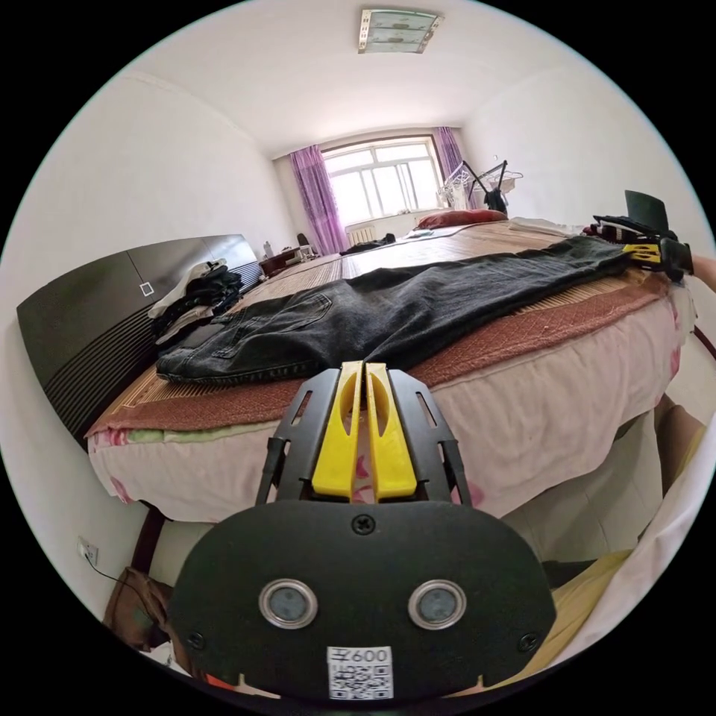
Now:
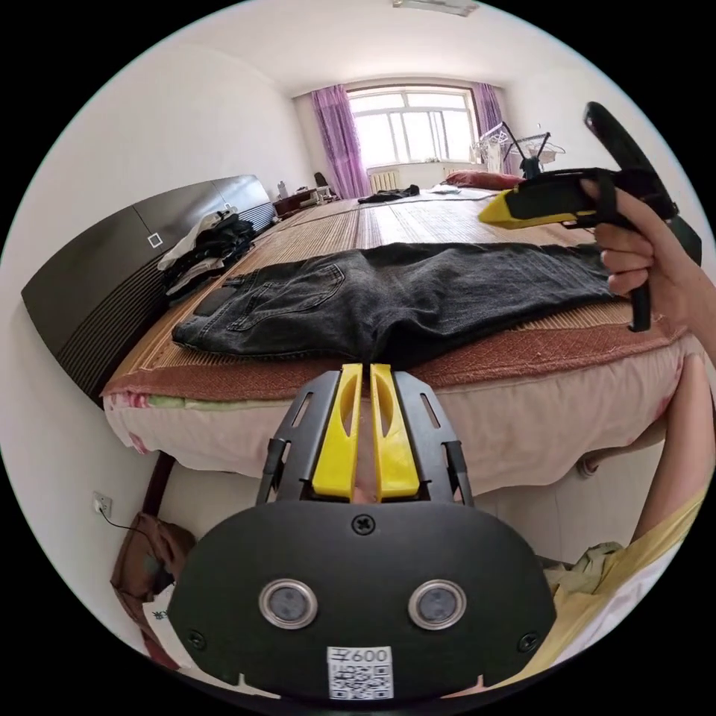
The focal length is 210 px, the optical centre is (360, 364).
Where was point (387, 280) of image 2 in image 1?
[375, 301]
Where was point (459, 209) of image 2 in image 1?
[433, 244]
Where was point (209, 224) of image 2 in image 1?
[199, 273]
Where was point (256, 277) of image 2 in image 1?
[244, 314]
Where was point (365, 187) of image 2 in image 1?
[345, 244]
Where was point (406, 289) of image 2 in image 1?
[395, 302]
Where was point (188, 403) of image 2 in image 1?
[167, 435]
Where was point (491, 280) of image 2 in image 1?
[477, 283]
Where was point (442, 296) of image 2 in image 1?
[432, 300]
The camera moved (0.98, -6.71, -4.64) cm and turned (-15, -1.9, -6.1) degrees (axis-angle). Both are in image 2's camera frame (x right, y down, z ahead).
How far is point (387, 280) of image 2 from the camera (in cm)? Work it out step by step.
Match in image 1: (375, 301)
Lens distortion: small
Without the rotation = (375, 301) rotated by (15, 1.9, 6.1) degrees = (395, 237)
Disparity in y = 237 - 280 = -43 px
Pixels from centre = 237 - 364 = -127 px
Depth = (focal length * move down - pixels from centre * move ahead) / disparity = (210 * (-6.71) - (-127) * (-4.64)) / (-43) = (-1409.1 - 589.28) / (-43) = -1998.38 / (-43) = 46.5 cm
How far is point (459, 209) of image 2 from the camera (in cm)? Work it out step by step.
Match in image 1: (433, 244)
Lens distortion: too large to triangulate
Estimated depth ~ 95.9 cm
